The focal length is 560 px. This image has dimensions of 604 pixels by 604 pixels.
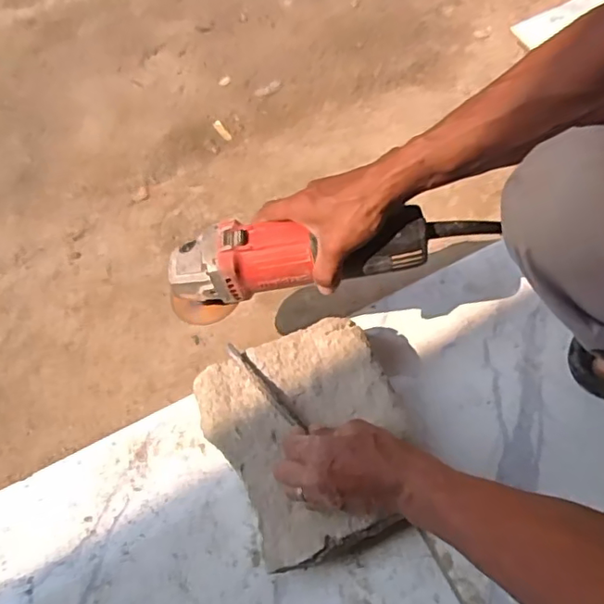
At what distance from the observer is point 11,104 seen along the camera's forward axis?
3.930 ft

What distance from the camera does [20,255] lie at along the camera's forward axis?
1.029 m

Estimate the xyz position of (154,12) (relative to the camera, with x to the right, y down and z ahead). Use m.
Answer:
(-0.350, -0.686, 1.342)

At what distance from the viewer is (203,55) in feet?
4.084

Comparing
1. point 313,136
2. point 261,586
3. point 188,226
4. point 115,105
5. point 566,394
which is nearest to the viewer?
point 261,586

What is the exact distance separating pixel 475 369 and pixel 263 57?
0.888m

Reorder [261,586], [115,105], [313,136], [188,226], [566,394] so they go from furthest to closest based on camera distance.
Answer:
1. [115,105]
2. [313,136]
3. [188,226]
4. [566,394]
5. [261,586]

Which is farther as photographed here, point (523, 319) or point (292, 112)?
point (292, 112)

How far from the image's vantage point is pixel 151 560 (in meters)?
0.567

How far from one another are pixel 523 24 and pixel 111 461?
84.8cm

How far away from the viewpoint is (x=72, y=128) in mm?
1163

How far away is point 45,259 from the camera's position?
0.974 meters

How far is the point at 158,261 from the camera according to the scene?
0.876 meters

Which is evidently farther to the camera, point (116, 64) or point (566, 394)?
point (116, 64)

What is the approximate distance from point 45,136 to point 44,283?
0.395 metres

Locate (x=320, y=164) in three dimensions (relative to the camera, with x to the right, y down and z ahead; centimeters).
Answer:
(3.2, -24.1, 99.1)

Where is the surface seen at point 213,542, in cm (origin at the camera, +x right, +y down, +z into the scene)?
(-9.0, 24.5, 57.3)

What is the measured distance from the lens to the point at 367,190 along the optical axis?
0.457 meters

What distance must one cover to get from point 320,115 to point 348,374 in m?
0.745

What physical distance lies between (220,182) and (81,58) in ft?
1.783

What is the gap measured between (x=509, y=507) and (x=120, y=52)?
49.37 inches

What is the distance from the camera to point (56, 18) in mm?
1335

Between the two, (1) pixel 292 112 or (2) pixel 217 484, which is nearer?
(2) pixel 217 484
